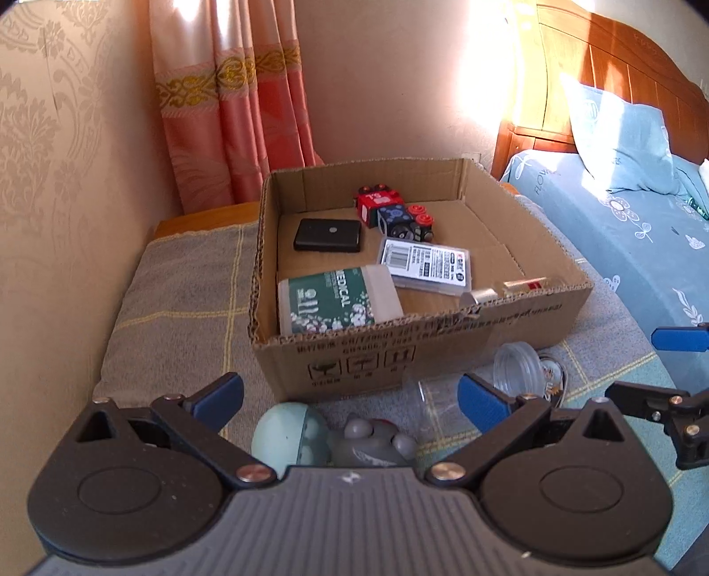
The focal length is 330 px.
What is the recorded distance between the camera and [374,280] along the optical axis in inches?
9.37

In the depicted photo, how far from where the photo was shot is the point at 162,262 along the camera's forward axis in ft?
1.141

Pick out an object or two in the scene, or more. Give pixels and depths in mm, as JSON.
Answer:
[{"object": "medical bottle", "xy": [337, 306], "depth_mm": 225}]

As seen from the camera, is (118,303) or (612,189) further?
(612,189)

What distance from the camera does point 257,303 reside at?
199mm

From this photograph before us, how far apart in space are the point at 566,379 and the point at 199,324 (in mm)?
333

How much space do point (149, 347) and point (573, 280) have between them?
1.218 ft

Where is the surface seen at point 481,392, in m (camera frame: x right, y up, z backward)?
(0.048, -0.035, -0.112)

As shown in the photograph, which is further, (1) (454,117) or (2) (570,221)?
(1) (454,117)

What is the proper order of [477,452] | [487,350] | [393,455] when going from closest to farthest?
[477,452] → [393,455] → [487,350]

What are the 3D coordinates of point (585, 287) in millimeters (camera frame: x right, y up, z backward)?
(176, 7, -203)

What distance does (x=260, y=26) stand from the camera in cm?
44.1

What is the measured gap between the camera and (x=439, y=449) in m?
0.207

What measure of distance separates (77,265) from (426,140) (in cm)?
112.2

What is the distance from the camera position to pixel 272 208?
0.328 metres

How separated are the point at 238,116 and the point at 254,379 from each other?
0.395 meters

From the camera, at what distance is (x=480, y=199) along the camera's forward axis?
370 mm

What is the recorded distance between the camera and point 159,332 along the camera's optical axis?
10.54 inches
